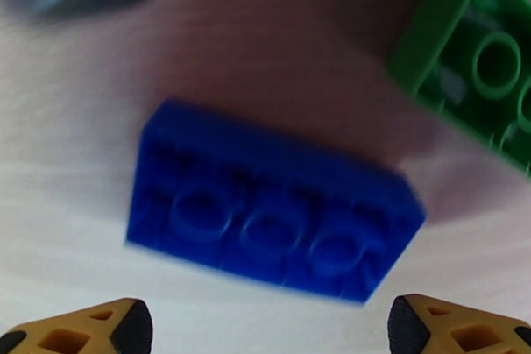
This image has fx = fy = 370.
In the photo, the blue lego seen at (237, 198) appears, relative to the green lego seen at (485, 83), more to the left.
In image terms, the vertical direction the green lego seen at (485, 83) must move to reach the blue lego seen at (237, 198) is down.
